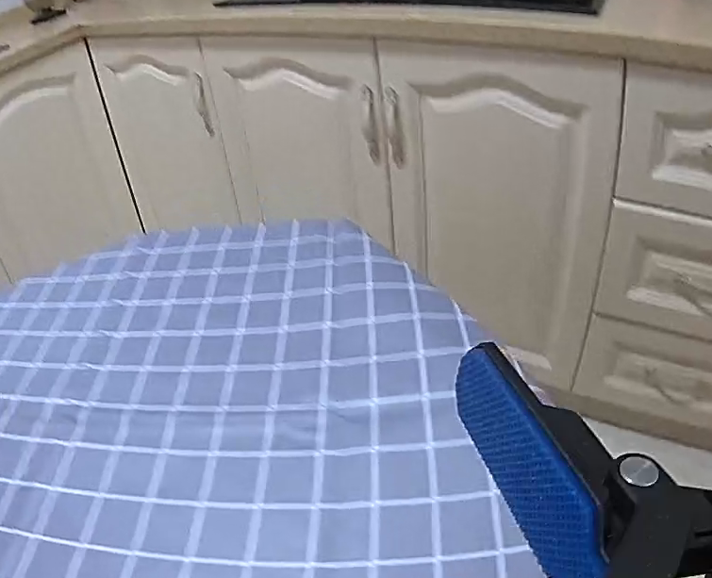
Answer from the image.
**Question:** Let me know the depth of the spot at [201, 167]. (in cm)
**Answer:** 128.7

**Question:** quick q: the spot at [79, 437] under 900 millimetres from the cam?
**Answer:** Yes.

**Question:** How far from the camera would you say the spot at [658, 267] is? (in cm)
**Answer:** 86.4

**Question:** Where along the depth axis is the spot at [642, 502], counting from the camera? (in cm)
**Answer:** 7.6

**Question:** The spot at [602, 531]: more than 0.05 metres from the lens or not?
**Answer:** Yes.

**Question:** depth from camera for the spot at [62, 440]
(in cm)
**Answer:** 36.2

